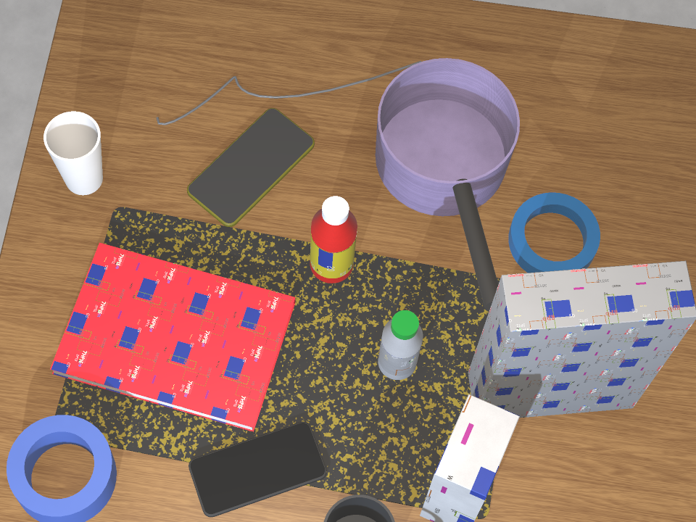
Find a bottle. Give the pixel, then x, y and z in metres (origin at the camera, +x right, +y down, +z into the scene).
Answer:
[400, 346], at (0.058, 0.094, 1.611)

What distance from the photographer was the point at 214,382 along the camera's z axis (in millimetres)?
1673

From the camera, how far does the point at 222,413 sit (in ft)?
5.440

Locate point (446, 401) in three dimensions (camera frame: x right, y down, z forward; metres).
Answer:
(0.115, 0.163, 1.692)

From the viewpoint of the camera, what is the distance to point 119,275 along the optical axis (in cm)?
172.1

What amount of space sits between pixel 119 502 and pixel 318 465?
0.226 m

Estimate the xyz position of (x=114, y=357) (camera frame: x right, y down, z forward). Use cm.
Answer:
(-26.9, 11.1, 168.0)

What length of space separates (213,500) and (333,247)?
314mm

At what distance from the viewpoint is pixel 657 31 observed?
1.909 m

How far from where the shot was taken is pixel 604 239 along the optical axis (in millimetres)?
1786

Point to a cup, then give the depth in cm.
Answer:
[74,143], 175.7 cm

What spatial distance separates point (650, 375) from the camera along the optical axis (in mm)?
1587

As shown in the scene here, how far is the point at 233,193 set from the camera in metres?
1.779

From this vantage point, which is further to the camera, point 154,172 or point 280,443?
point 154,172

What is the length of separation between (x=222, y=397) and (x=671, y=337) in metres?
0.514

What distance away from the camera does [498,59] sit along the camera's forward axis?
188.2cm

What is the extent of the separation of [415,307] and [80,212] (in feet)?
1.388

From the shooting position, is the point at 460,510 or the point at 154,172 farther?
the point at 154,172

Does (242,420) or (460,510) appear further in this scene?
(242,420)
